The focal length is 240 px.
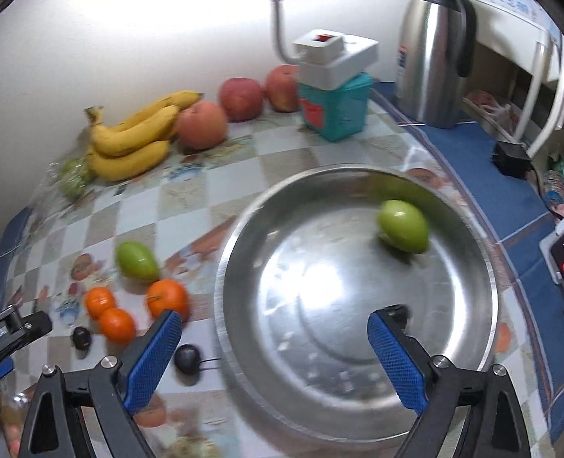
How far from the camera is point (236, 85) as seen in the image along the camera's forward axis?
1.027 feet

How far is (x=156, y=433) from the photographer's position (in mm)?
123

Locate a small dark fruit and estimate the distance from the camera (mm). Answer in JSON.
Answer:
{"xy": [401, 312], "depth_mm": 148}

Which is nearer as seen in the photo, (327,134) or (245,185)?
(245,185)

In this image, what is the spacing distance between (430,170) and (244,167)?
229mm

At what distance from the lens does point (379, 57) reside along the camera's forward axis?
0.376 metres

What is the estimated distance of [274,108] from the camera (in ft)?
1.147

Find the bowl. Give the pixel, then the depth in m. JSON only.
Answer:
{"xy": [235, 289], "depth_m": 0.175}

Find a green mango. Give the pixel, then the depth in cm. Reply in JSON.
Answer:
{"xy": [403, 227], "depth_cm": 17.7}

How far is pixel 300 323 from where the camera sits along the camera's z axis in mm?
174

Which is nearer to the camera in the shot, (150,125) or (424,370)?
(424,370)

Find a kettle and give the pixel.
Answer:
(434,55)

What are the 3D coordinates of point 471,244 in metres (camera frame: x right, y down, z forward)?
(0.168, 0.010, 0.163)

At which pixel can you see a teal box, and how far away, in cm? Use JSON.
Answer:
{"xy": [334, 108], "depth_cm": 25.0}

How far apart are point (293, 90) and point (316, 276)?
274 mm

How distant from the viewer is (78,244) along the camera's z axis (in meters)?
0.252

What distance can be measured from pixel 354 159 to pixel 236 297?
205 millimetres

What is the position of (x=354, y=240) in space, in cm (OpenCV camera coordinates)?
(6.5, 1.0, 21.0)

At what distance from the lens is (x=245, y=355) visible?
0.479ft

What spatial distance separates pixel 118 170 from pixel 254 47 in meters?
0.302

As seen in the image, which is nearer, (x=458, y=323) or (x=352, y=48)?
(x=458, y=323)

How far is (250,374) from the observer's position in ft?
0.445
